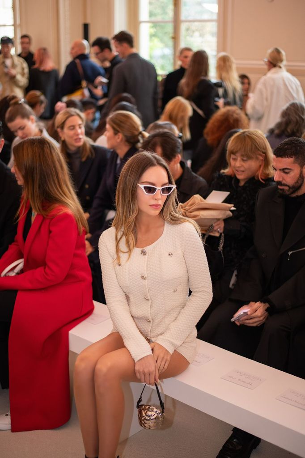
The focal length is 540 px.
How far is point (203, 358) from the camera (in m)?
2.29
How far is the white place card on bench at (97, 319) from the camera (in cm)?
270.5
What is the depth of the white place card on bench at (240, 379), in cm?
212.7
